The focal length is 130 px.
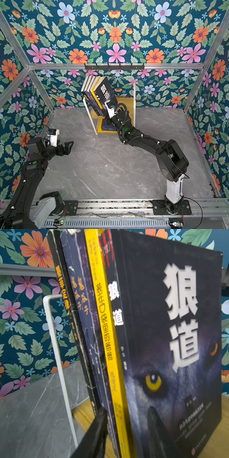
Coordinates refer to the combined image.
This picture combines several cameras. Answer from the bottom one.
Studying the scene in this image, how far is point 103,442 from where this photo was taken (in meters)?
0.071

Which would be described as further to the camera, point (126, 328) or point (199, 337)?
point (199, 337)

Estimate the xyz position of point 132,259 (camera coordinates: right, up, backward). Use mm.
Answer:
(13, 56, -89)

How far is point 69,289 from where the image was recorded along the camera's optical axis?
0.400 ft

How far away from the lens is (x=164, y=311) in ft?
0.359

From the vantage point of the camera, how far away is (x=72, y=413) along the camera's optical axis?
19.1 centimetres

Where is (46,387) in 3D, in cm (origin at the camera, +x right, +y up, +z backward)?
(-26.2, -15.6, -52.0)

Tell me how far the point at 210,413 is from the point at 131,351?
15.0cm

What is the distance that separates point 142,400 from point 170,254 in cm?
11.8

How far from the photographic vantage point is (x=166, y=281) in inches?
4.24

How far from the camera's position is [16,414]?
426 mm

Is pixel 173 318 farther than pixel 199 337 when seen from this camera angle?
No

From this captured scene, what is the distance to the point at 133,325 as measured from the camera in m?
0.094

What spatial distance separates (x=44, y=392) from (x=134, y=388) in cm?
50.2

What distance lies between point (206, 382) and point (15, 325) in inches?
23.96

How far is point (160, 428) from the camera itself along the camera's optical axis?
69 mm

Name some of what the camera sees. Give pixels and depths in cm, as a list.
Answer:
- black wolf-cover book [172,328]: 11.6 cm
